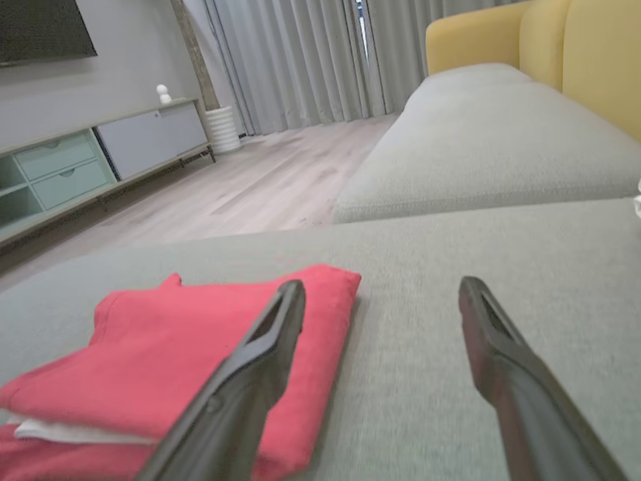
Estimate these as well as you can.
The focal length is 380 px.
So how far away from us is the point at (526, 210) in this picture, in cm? Looks like 38.8 centimeters.
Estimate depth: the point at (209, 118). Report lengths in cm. About 333.1 centimeters.
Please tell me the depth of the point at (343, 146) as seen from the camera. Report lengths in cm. The camera is 274.3 centimeters from the point at (343, 146).
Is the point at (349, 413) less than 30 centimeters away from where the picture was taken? yes
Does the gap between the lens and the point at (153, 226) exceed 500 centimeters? no
